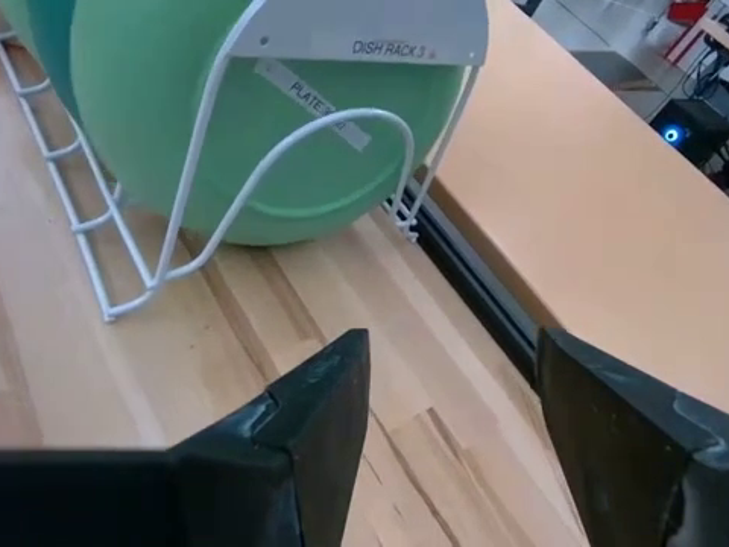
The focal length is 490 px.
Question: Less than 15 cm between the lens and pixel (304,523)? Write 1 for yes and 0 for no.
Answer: 1

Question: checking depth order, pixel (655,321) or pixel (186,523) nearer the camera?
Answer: Pixel (186,523).

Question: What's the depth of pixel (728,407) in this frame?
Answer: About 49.1 cm.

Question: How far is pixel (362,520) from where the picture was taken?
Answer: About 29.3 cm.

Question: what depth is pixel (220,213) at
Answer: About 29.1 cm.

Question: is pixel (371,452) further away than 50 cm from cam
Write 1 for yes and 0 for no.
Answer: 0

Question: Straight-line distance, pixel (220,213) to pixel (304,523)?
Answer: About 24.8 cm.

